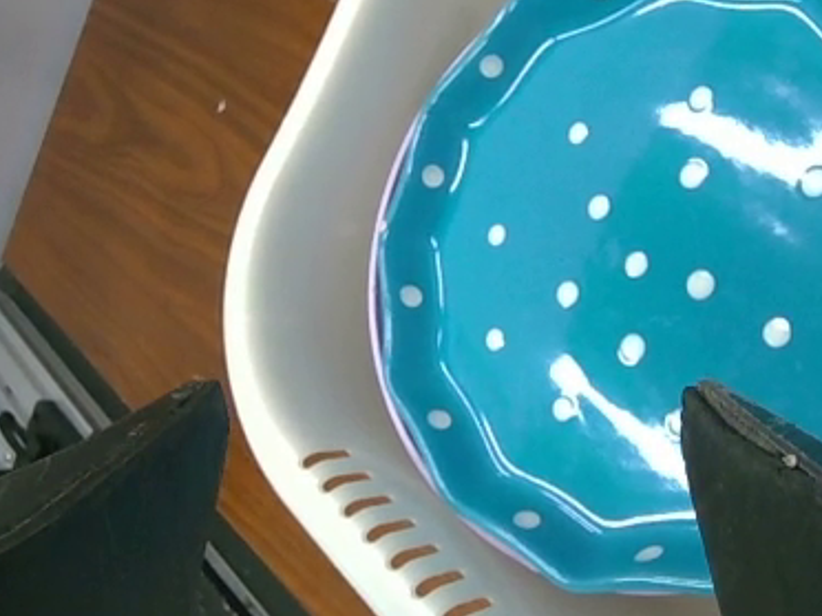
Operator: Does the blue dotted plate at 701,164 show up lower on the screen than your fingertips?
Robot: no
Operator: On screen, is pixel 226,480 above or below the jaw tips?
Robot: below
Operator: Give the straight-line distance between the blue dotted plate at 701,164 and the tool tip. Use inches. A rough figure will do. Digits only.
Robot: 5
